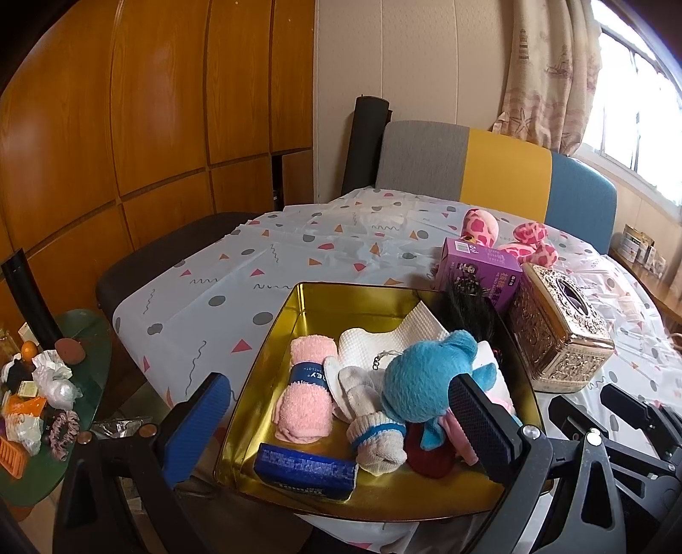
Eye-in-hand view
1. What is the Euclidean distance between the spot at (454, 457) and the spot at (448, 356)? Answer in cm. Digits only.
11.4
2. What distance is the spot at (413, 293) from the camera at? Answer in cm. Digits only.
34.5
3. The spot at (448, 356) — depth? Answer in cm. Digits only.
16.8
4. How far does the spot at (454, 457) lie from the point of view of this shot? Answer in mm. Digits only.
192
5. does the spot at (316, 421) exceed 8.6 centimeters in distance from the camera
Yes.
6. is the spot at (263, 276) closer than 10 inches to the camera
No.
